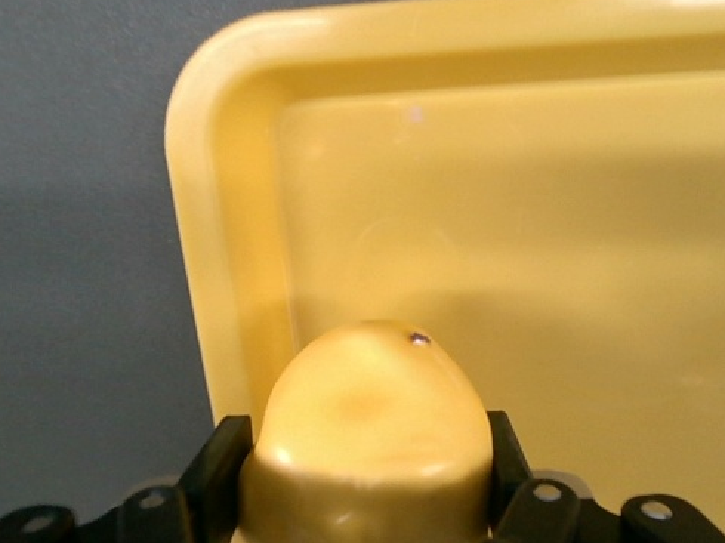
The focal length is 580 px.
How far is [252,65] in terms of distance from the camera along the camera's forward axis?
0.162m

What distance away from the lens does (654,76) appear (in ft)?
0.550

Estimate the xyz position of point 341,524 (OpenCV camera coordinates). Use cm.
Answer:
(-0.4, 5.3, 12.3)

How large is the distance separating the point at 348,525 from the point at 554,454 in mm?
114

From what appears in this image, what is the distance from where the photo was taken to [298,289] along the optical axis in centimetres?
20.1

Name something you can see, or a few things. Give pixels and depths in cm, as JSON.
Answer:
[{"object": "potato", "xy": [369, 435], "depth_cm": 12.6}]

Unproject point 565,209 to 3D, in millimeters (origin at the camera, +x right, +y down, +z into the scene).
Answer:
(67, -20, 183)

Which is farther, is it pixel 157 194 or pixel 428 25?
pixel 157 194

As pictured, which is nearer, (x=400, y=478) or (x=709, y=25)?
(x=400, y=478)

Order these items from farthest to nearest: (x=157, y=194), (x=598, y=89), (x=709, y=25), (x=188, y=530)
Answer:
(x=157, y=194) > (x=598, y=89) > (x=709, y=25) > (x=188, y=530)

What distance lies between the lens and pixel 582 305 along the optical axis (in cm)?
19.1

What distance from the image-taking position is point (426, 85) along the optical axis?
0.173 metres

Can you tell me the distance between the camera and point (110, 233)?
0.686 ft

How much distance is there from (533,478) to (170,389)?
0.151 metres

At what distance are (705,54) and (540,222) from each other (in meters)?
0.068

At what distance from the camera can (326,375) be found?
0.135 m

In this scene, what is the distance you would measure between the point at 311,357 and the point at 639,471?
0.143m

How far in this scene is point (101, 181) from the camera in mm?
204
